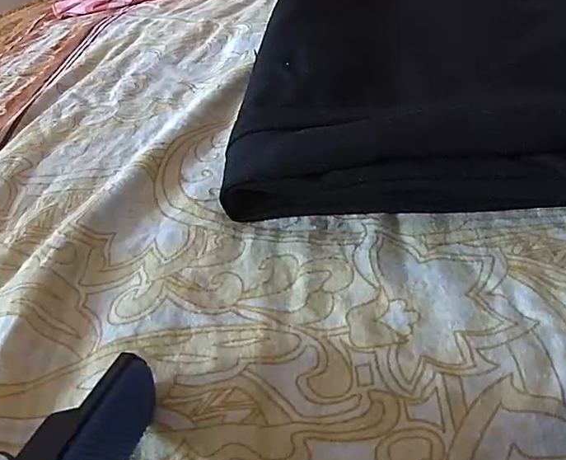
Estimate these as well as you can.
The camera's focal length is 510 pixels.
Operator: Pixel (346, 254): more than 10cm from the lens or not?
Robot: Yes
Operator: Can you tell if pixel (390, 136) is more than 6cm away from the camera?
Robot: Yes
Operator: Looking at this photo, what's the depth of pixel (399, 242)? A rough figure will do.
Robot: 15cm
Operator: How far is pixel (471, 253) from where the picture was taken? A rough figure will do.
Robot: 14cm
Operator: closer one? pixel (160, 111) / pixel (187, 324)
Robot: Pixel (187, 324)
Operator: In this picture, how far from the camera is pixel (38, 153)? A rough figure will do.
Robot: 22cm
